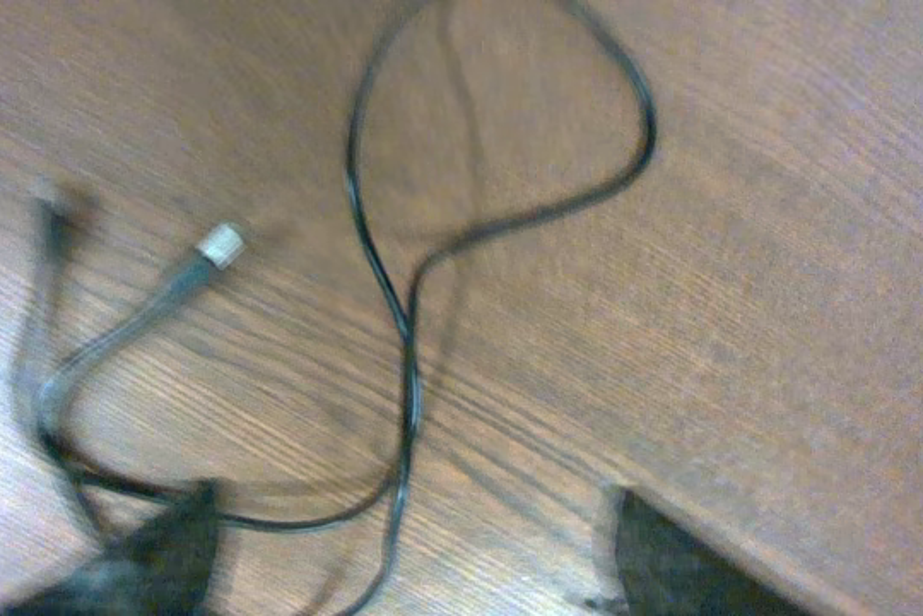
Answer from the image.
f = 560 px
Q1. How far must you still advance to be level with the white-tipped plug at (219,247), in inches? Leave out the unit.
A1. 4.4

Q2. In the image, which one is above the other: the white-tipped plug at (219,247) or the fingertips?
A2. the white-tipped plug at (219,247)

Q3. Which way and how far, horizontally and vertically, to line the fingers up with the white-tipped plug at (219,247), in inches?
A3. 2.8 left, 0.4 up

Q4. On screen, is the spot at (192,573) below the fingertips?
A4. yes

